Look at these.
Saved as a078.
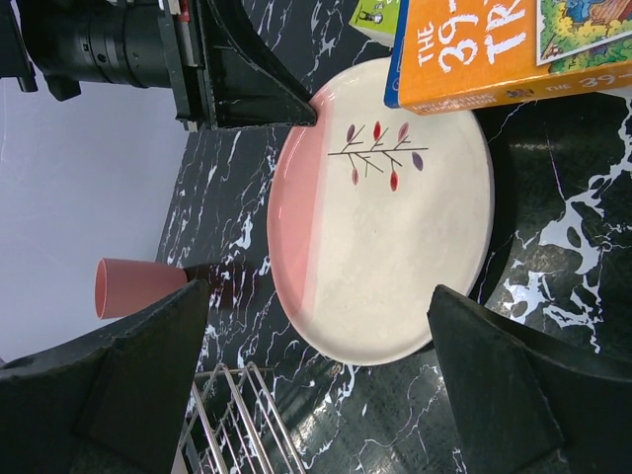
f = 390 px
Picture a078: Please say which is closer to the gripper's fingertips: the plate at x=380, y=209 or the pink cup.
plate
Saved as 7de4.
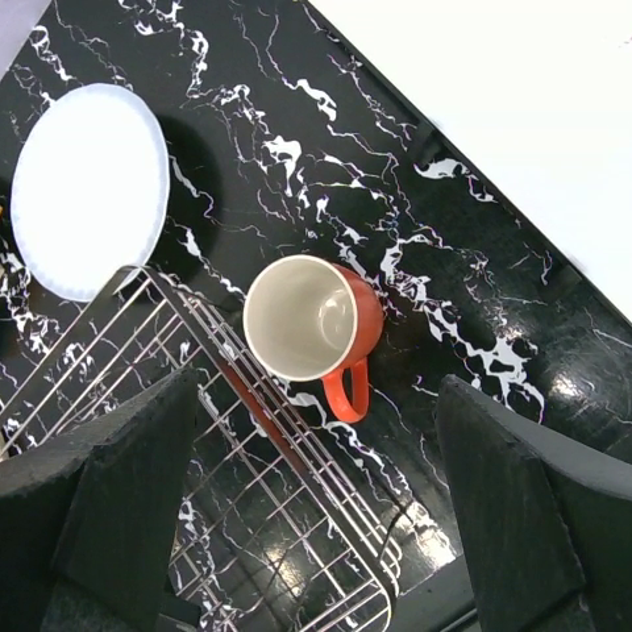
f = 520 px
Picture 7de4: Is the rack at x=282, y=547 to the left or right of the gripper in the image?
left
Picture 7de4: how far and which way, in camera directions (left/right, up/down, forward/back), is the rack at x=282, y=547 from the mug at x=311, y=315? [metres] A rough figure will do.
0.03 to the left, 0.20 down, 0.03 forward
